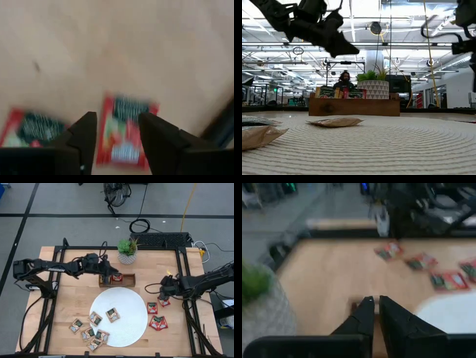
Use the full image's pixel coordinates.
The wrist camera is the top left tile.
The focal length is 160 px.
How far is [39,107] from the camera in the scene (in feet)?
0.492

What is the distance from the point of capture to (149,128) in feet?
0.285

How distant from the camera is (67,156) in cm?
4.3

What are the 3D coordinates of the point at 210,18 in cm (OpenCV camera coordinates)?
(12.0, -9.0, 21.4)

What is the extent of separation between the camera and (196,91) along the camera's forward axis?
20.7 centimetres

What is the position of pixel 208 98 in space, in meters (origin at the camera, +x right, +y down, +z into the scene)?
(0.118, 0.015, 0.213)

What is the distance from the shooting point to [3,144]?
0.137 metres

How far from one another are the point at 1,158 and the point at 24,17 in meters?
0.156

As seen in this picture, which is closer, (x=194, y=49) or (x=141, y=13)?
(x=141, y=13)

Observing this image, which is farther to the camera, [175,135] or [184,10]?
[184,10]

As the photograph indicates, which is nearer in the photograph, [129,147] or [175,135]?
[175,135]

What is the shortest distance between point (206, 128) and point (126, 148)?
110 mm

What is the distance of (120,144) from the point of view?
0.574 ft

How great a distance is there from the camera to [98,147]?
0.167 m

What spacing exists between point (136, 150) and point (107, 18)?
15.2 centimetres

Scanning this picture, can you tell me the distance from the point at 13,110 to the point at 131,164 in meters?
0.138

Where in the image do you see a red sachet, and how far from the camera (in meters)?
(126,124), 0.177 meters

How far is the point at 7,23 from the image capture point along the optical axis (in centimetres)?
14.1
